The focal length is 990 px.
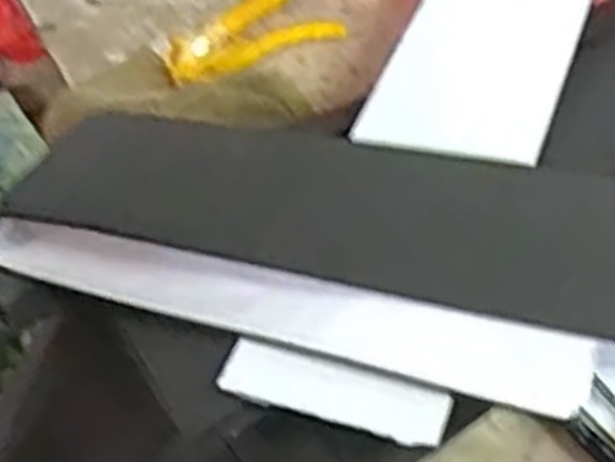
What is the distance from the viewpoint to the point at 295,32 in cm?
70.1

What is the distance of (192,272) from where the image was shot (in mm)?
458

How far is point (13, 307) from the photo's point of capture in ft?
1.616

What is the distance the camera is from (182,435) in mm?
437

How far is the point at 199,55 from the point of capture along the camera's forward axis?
2.246ft

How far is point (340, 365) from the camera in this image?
41.8 centimetres

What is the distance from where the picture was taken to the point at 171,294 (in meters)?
0.458

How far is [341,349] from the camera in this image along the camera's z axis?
0.421m

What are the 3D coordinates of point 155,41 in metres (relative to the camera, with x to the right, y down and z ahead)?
(-0.112, -0.141, 0.737)

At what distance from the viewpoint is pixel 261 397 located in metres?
0.420

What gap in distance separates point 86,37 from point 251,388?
0.418m

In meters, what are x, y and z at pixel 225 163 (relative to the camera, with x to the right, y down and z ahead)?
(-0.040, -0.034, 0.498)

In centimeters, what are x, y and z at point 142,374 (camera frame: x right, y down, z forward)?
(-7.4, 6.4, 46.2)
